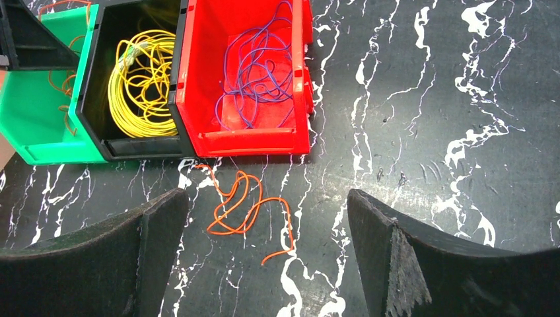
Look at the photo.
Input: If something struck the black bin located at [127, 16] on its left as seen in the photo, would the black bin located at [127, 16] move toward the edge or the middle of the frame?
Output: the middle
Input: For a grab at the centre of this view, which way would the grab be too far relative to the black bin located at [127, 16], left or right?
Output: right
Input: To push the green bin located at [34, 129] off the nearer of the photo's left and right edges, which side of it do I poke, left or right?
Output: right
